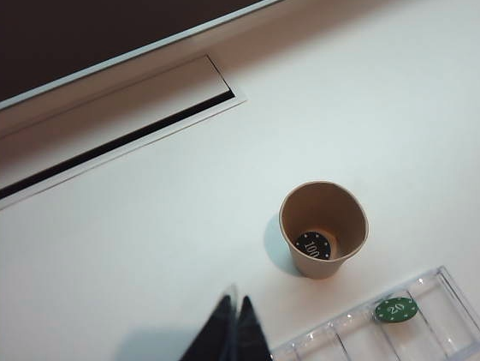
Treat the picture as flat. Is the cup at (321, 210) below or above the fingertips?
above
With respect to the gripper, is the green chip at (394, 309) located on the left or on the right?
right
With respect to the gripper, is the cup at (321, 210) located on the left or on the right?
right
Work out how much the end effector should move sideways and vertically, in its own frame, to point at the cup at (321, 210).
right by 5.5 centimetres / down by 15.4 centimetres
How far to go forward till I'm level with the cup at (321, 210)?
24.7 centimetres
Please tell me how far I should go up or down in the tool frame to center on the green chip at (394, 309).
down by 22.0 centimetres
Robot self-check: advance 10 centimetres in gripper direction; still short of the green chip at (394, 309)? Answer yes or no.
yes
